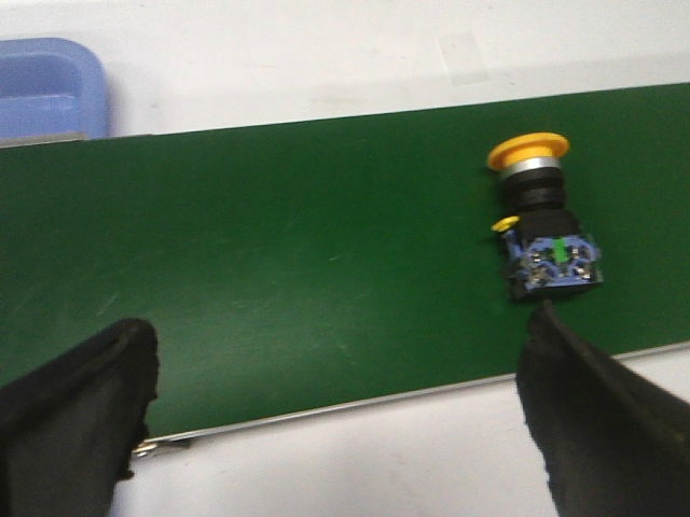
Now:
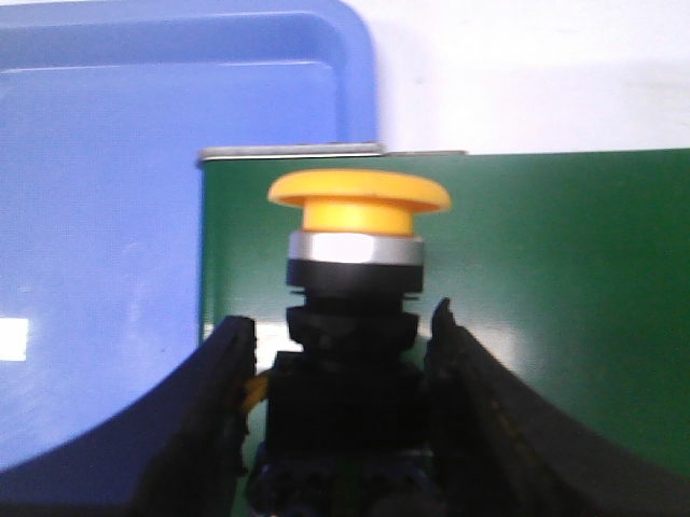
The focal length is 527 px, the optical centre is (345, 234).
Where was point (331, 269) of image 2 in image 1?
moved
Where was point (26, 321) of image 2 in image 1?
out of view
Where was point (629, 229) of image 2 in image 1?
[272, 178]
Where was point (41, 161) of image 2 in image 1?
out of view
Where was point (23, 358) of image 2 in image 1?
out of view
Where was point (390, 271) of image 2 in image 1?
moved
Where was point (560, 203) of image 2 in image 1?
[223, 164]
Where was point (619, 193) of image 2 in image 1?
[265, 154]
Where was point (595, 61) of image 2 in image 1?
[290, 87]
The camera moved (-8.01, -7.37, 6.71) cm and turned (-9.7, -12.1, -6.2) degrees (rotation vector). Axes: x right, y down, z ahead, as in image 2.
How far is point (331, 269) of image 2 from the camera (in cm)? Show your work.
Match in image 1: it moved, so can't triangulate
Depth ≈ 11.0 cm
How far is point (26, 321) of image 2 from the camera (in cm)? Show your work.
Match in image 1: out of view, so can't triangulate
Depth ≈ 28.3 cm
